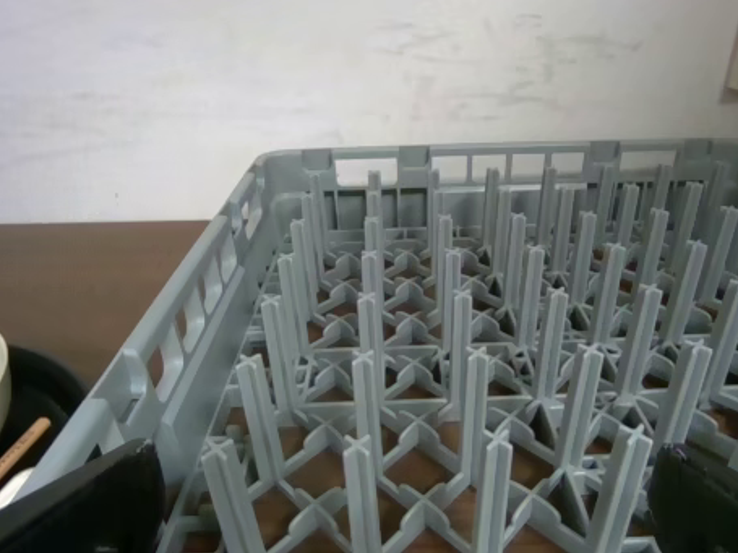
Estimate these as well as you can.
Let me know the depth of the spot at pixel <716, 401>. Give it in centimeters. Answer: 31.4 centimeters
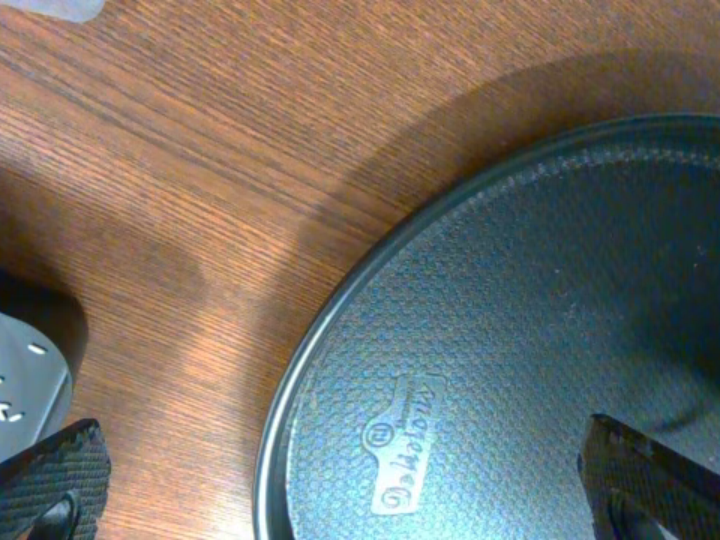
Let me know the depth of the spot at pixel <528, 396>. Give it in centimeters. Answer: 25.6 centimeters
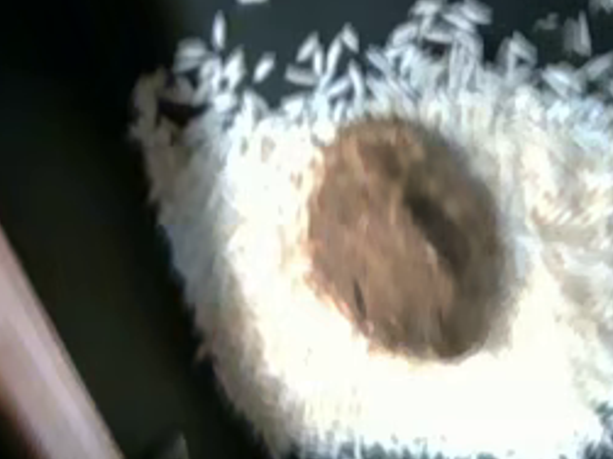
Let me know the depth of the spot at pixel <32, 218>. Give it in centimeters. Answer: 17.5 centimeters
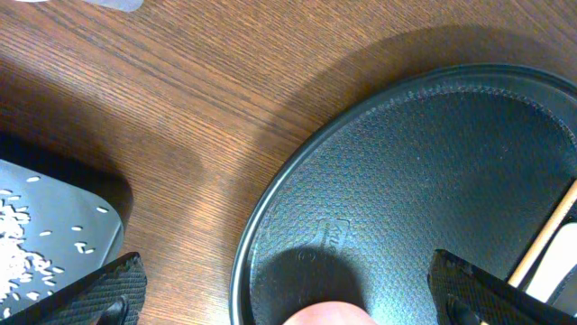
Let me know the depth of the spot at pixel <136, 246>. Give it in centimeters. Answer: 22.0 centimeters
